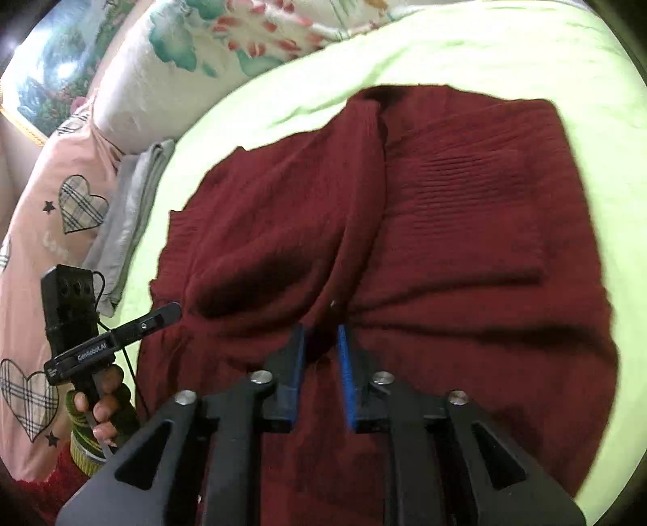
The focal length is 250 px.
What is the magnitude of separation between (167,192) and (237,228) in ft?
1.403

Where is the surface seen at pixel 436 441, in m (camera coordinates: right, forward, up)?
(0.037, 0.059, -0.057)

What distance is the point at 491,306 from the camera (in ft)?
0.277

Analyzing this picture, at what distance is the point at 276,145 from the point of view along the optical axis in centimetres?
26.5

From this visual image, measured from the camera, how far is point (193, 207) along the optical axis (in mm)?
326

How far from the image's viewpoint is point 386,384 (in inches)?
2.88

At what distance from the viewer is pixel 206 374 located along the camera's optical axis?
193 mm

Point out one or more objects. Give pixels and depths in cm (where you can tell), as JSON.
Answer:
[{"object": "grey folded cloth", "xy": [130, 219], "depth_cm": 49.0}, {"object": "sheet", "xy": [485, 52]}, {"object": "pink heart-print pillow", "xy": [52, 226]}]

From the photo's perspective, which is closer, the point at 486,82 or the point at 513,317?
the point at 513,317

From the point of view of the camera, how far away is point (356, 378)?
79 millimetres

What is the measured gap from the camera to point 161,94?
1.385 ft

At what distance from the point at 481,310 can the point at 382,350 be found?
0.055 meters

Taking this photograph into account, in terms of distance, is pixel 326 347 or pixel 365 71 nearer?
pixel 326 347

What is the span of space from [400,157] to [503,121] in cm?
8.1

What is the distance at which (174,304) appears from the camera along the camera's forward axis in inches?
7.77

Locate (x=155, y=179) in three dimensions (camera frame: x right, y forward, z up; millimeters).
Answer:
(-443, 532, 232)

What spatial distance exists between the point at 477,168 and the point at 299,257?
114 millimetres

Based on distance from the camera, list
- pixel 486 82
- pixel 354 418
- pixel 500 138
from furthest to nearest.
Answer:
pixel 486 82 → pixel 500 138 → pixel 354 418
